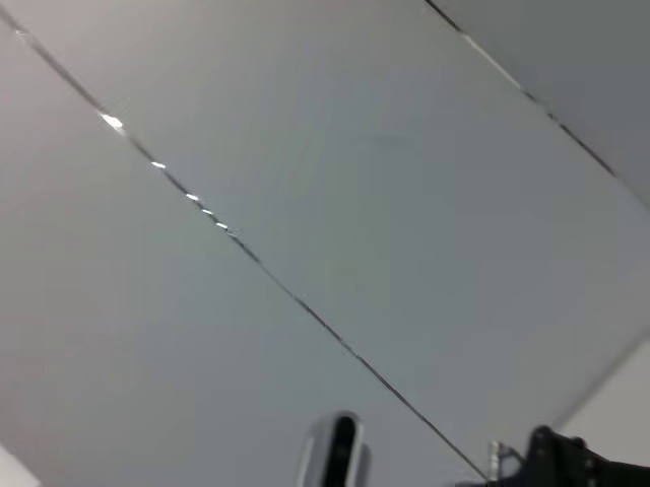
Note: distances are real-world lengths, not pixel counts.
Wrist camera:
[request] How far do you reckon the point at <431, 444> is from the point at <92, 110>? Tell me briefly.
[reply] It comes to 0.609 m.
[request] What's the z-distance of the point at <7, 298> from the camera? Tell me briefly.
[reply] I'd estimate 0.782 m.
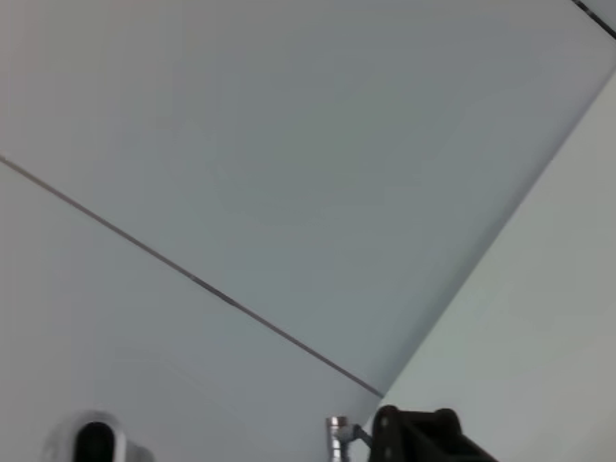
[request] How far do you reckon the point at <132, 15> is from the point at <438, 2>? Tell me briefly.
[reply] It comes to 0.263 m.
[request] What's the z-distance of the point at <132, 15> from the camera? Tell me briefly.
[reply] I'd estimate 0.673 m.
